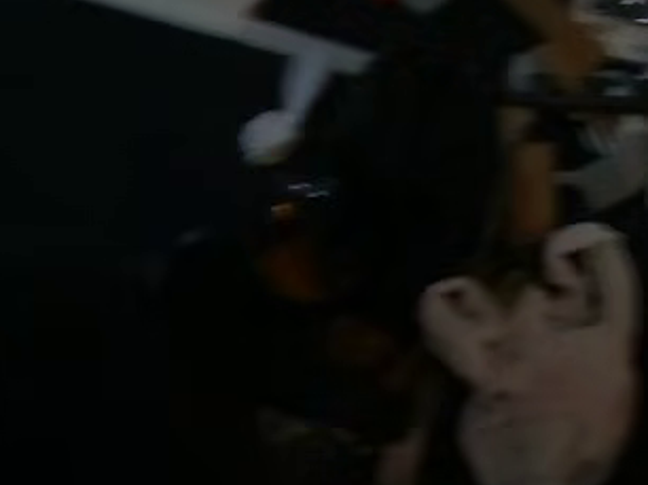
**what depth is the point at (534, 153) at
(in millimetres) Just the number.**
690

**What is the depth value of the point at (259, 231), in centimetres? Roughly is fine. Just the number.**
60

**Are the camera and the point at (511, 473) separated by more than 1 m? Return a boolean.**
False

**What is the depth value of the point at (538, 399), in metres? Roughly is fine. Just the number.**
0.56

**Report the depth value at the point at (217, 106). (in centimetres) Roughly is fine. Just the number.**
74

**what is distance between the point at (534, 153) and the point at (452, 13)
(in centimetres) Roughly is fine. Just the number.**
15

